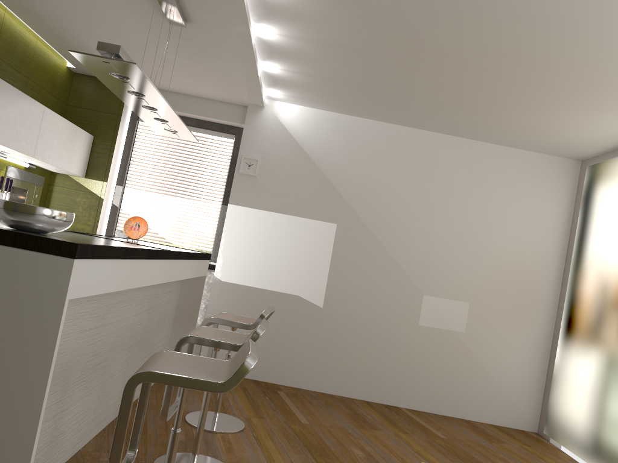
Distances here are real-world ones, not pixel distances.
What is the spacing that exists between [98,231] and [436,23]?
3853 mm

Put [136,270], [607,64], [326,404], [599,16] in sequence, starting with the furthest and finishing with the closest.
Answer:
[326,404] → [607,64] → [599,16] → [136,270]

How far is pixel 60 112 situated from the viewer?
531cm

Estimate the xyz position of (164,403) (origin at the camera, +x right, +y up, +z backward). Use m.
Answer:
(-0.73, -0.87, -2.71)

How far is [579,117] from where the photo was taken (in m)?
4.23

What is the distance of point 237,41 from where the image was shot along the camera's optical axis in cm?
380

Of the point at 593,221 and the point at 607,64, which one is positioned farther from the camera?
the point at 593,221

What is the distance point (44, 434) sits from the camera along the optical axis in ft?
7.79

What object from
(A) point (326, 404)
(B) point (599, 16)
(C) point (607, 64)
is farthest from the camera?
(A) point (326, 404)

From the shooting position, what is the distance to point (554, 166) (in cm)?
542

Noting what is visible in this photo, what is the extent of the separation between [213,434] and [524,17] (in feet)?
10.3

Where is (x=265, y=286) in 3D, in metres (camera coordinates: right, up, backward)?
(-0.43, -0.54, -5.27)

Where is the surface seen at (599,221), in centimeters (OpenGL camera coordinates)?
(264, 9, -485)

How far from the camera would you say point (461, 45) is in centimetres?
339

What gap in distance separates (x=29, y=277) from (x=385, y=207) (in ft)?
12.9

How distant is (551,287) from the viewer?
5350 millimetres

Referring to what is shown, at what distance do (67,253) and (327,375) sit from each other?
12.5 ft

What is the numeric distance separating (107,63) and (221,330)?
155cm

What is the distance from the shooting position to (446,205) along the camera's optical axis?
5.36 metres

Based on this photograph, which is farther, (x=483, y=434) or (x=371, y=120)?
(x=371, y=120)

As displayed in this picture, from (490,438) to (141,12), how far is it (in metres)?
4.44

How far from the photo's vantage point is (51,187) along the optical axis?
5368 mm

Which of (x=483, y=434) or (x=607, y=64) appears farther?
(x=483, y=434)
